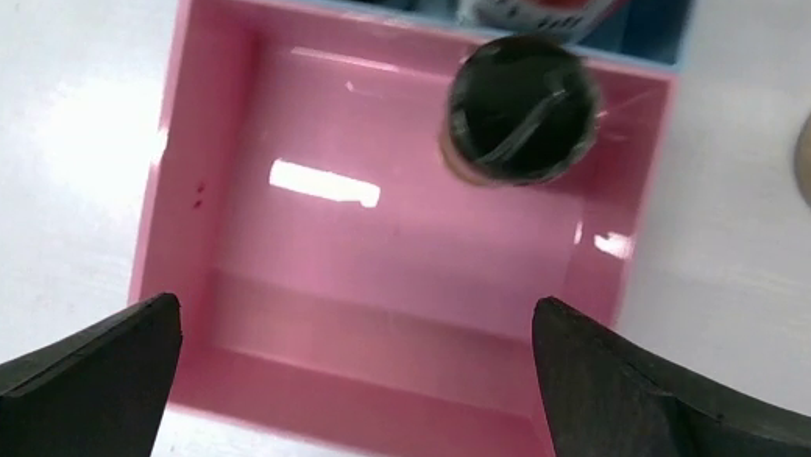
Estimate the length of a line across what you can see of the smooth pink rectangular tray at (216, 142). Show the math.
Physical span ≈ 16.4 cm
Opposite edges: (149, 176), (625, 283)
Span in pixels = √((625 - 149)² + (283 - 176)²) = 488 px
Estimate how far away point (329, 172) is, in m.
0.276
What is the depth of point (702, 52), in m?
0.264
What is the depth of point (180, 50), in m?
0.204
